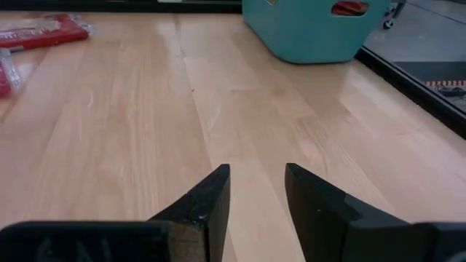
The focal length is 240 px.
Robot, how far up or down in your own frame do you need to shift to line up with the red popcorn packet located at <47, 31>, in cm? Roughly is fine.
up: 7
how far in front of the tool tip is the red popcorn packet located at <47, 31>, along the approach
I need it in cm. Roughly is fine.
28
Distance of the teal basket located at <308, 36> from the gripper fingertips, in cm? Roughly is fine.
29
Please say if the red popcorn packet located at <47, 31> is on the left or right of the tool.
left
